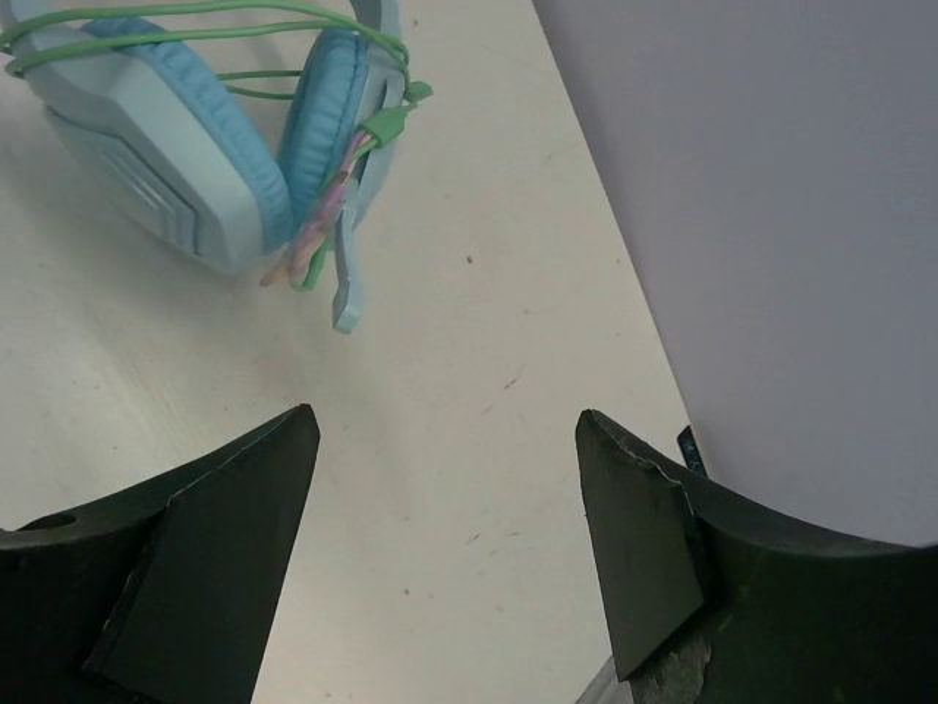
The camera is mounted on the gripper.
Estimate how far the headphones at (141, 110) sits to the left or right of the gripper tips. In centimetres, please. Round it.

12 centimetres left

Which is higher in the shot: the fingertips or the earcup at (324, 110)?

the earcup at (324, 110)

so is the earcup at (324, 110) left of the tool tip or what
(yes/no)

yes

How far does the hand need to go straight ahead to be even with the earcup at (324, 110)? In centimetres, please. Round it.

18 centimetres

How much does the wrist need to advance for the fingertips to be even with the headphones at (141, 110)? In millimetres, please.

128 millimetres

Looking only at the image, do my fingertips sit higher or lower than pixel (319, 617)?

higher

